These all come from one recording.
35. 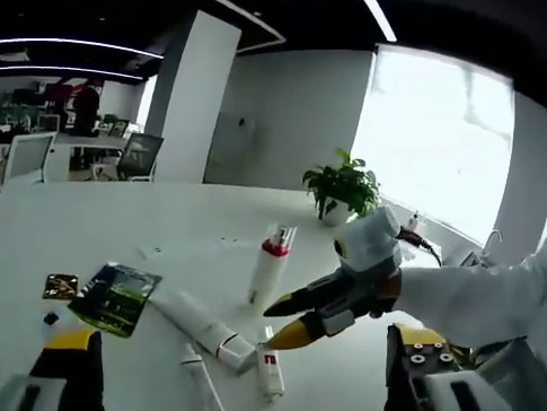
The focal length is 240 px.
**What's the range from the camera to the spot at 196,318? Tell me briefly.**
Somewhere near 11.8 inches.

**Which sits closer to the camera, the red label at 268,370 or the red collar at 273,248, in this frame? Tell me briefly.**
The red label.

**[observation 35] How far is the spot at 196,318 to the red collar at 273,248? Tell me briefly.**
About 6.2 inches.

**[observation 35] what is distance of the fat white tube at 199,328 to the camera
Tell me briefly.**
11.2 inches or so.

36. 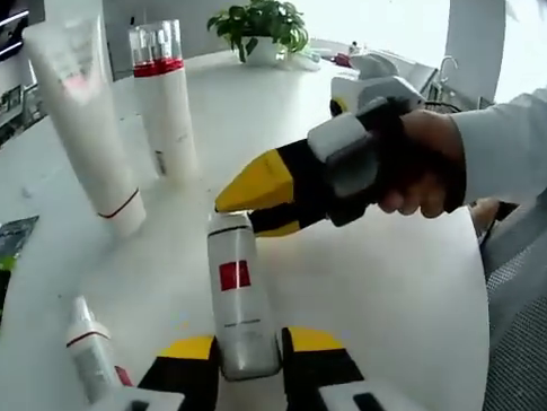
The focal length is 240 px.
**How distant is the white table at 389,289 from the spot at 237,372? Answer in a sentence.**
It comes to 5.2 inches.

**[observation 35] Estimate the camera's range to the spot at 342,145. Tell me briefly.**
Depth: 103.8 inches.

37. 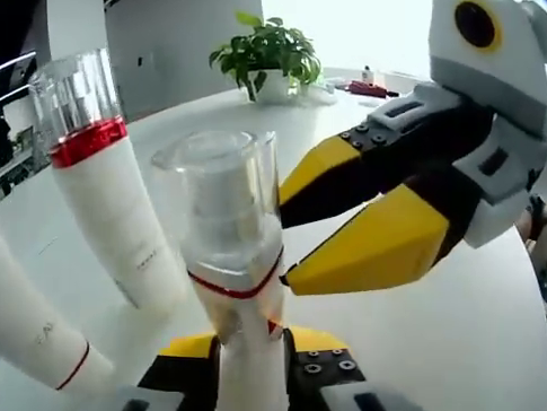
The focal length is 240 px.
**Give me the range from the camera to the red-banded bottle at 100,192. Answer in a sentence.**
It's 3.4 inches away.

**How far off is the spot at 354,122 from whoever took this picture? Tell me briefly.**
About 21.6 inches from the camera.

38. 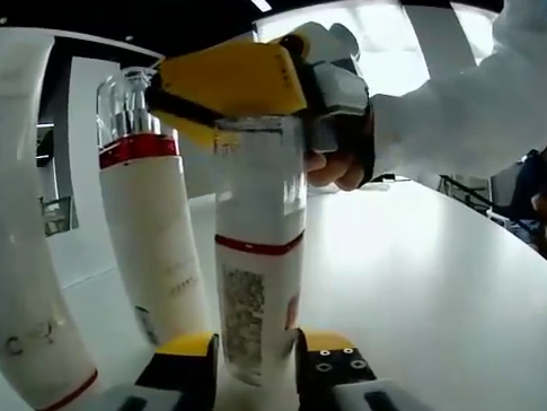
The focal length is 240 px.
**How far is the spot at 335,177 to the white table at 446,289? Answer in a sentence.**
I'd say 5.4 inches.

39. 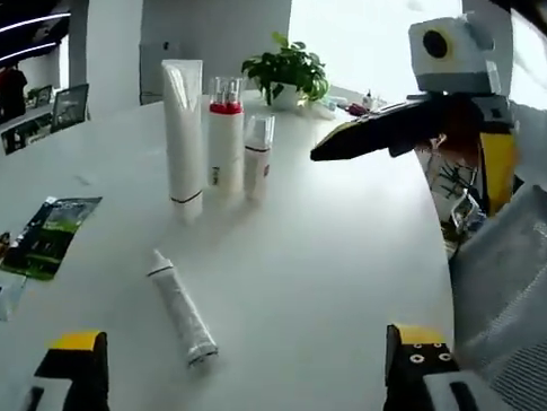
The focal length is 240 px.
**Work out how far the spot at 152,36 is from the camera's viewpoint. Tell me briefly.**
Somewhere near 96.7 inches.

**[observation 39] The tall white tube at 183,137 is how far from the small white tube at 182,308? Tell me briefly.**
6.3 inches

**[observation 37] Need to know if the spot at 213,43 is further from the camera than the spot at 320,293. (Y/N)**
Y

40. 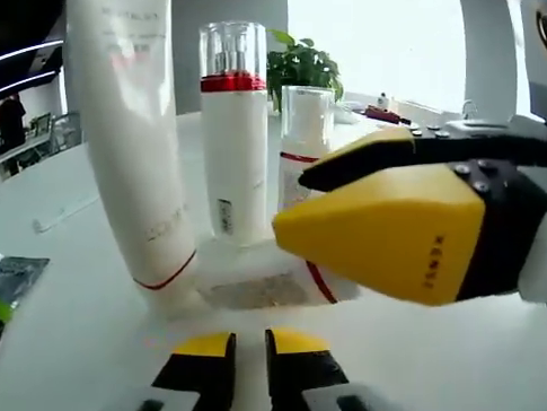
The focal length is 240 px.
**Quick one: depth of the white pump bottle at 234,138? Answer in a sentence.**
It's 5.8 inches away.

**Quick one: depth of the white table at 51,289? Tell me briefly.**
Close to 4.7 inches.

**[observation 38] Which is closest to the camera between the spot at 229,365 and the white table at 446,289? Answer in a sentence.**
The spot at 229,365 is the nearer one.

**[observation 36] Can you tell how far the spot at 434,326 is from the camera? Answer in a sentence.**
I'd estimate 5.4 inches.

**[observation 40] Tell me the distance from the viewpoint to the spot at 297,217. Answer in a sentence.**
It's 2.1 inches away.

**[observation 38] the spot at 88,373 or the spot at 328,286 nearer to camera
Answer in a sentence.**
It's the spot at 88,373.

